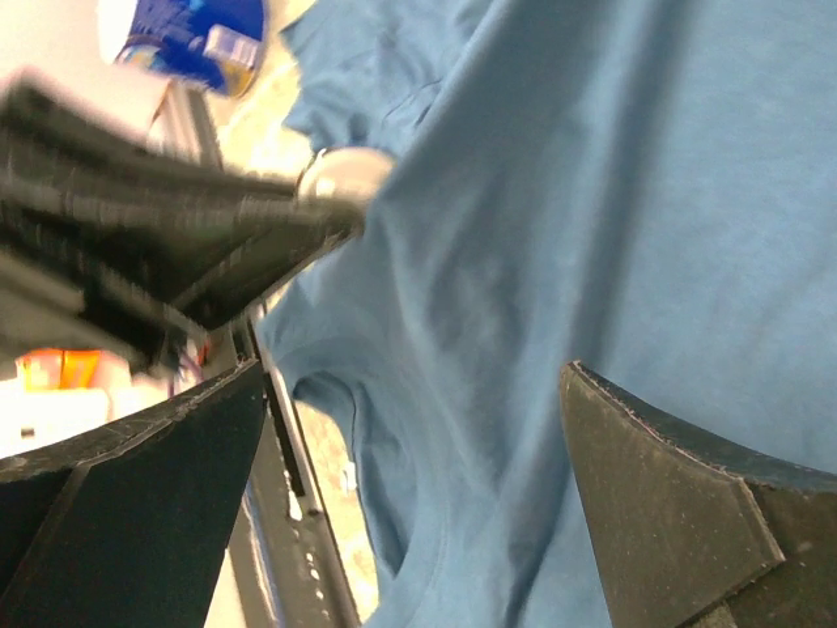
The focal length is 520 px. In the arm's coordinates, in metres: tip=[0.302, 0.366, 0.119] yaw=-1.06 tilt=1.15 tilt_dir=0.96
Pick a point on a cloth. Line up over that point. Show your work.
Cloth: pixel (608, 192)
Going straight down, the gripper lands at: (577, 369)
Offset right in the image ≈ 0.017 m
Offset up in the image ≈ 0.072 m
Image right, in the arm's axes = (cos(yaw), sin(yaw)) = (cos(-1.06), sin(-1.06)) = (0.489, -0.872)
Image up, in the arm's axes = (-sin(yaw), cos(yaw)) = (0.872, 0.489)
Move = offset right · image right + offset up · image up = 0.017 · (0.489, -0.872) + 0.072 · (0.872, 0.489) = (0.071, 0.020) m
Goal = tip + move = (0.302, 0.366) + (0.071, 0.020) = (0.373, 0.386) m
Distance to move = √(0.071² + 0.020²) = 0.074 m
Lined up to begin with (within 0.02 m)? 0.074 ≥ 0.02, so no
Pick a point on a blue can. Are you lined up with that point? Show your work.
Blue can: pixel (207, 42)
Going straight down, the gripper lands at: (577, 369)
Offset right in the image ≈ -0.294 m
Offset up in the image ≈ 0.259 m
Image right, in the arm's axes = (cos(yaw), sin(yaw)) = (cos(-1.06), sin(-1.06)) = (0.489, -0.872)
Image up, in the arm's axes = (-sin(yaw), cos(yaw)) = (0.872, 0.489)
Move = offset right · image right + offset up · image up = -0.294 · (0.489, -0.872) + 0.259 · (0.872, 0.489) = (0.082, 0.383) m
Goal = tip + move = (0.302, 0.366) + (0.082, 0.383) = (0.384, 0.749) m
Distance to move = √(0.082² + 0.383²) = 0.392 m
Lined up (within 0.02 m)? 0.392 ≥ 0.02, so no
